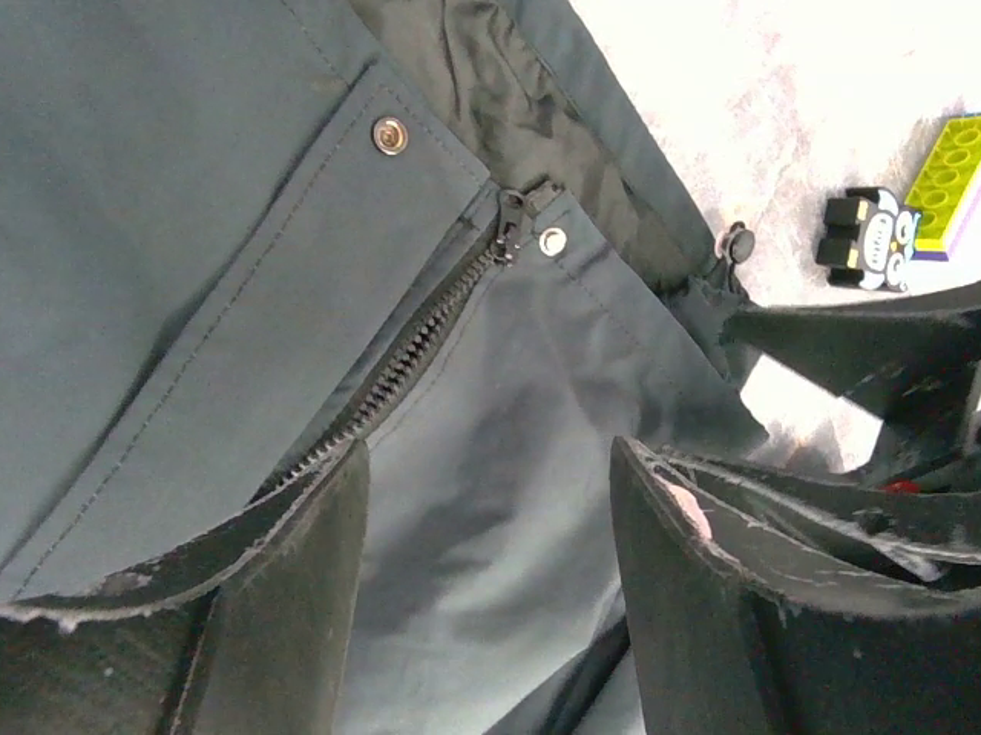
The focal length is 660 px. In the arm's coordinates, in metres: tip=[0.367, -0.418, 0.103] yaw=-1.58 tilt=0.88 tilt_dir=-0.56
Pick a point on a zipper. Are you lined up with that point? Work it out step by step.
Zipper: at (405, 360)
Going straight down, the gripper lands at: (361, 395)
Gap right in the picture ~ 0.015 m
Gap up in the picture ~ 0.010 m
Picture right, in the arm's axes = (cos(yaw), sin(yaw)) = (cos(-1.58), sin(-1.58)) = (-0.009, -1.000)
Picture up, in the arm's axes = (-sin(yaw), cos(yaw)) = (1.000, -0.009)
Move = gap right * picture right + gap up * picture up = 0.015 * (-0.009, -1.000) + 0.010 * (1.000, -0.009) = (0.010, -0.015) m
Goal = tip + move = (0.367, -0.418) + (0.010, -0.015) = (0.377, -0.433) m
Length of the move = sqrt(0.010**2 + (-0.015)**2) = 0.018 m
Lined up (within 0.02 m)? 0.018 < 0.02, so yes
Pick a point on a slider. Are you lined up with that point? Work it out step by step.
Slider: at (506, 233)
Going straight down, the gripper lands at: (361, 395)
Gap right in the picture ~ 0.057 m
Gap up in the picture ~ 0.052 m
Picture right, in the arm's axes = (cos(yaw), sin(yaw)) = (cos(-1.58), sin(-1.58)) = (-0.009, -1.000)
Picture up, in the arm's axes = (-sin(yaw), cos(yaw)) = (1.000, -0.009)
Move = gap right * picture right + gap up * picture up = 0.057 * (-0.009, -1.000) + 0.052 * (1.000, -0.009) = (0.051, -0.057) m
Goal = tip + move = (0.367, -0.418) + (0.051, -0.057) = (0.418, -0.475) m
Length of the move = sqrt(0.051**2 + (-0.057)**2) = 0.076 m
Lined up (within 0.02 m)? 0.076 >= 0.02, so no
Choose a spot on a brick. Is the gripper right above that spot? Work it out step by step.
Brick: at (955, 161)
Going straight down, the gripper lands at: (361, 395)
Gap right in the picture ~ 0.376 m
Gap up in the picture ~ 0.098 m
Picture right, in the arm's axes = (cos(yaw), sin(yaw)) = (cos(-1.58), sin(-1.58)) = (-0.009, -1.000)
Picture up, in the arm's axes = (-sin(yaw), cos(yaw)) = (1.000, -0.009)
Move = gap right * picture right + gap up * picture up = 0.376 * (-0.009, -1.000) + 0.098 * (1.000, -0.009) = (0.095, -0.377) m
Goal = tip + move = (0.367, -0.418) + (0.095, -0.377) = (0.462, -0.795) m
Length of the move = sqrt(0.095**2 + (-0.377)**2) = 0.389 m
Lined up (within 0.02 m)? 0.389 >= 0.02, so no
